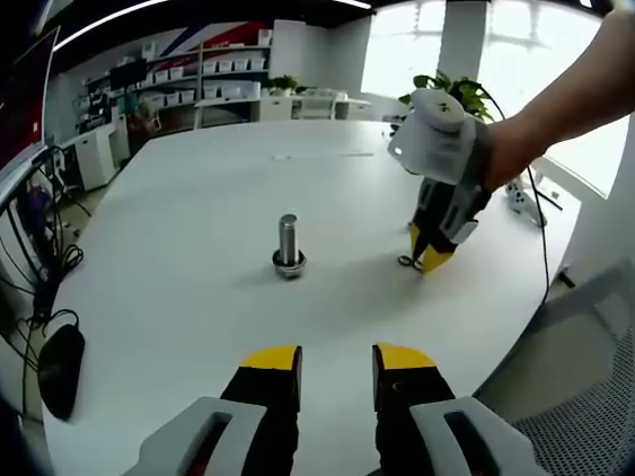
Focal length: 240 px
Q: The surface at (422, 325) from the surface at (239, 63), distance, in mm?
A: Approximately 5319 millimetres.
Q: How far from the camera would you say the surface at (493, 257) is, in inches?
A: I'd estimate 12.2 inches.
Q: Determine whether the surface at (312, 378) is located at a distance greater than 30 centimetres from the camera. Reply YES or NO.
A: NO
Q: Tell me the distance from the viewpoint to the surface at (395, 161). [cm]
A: The camera is 64.1 centimetres from the surface at (395, 161).
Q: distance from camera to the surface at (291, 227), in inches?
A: Depth: 9.0 inches.
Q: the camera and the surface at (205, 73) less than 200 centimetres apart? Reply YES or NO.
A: NO
